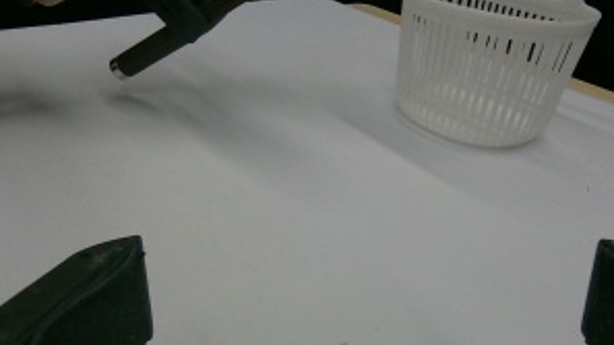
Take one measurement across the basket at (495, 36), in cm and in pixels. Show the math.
Physical size: about 12.5 cm
Edges: (400, 61), (577, 61)
Apparent size = 577 - 400 = 177 px
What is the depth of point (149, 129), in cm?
34.0
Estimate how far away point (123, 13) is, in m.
0.584
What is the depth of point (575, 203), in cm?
29.3
